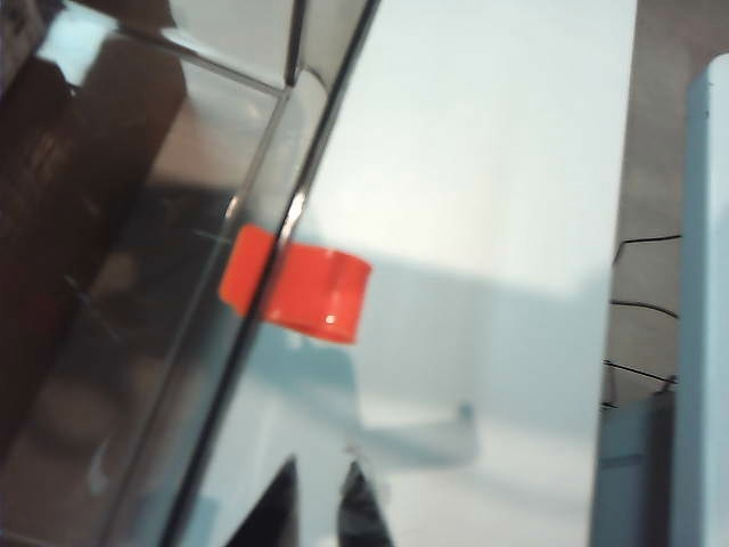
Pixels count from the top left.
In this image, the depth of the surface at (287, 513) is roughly 3 inches.
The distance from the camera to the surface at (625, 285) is 46 inches.
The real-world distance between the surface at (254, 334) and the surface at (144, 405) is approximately 2 inches.
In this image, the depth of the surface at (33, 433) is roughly 7 inches.
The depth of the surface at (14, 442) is 7 inches.
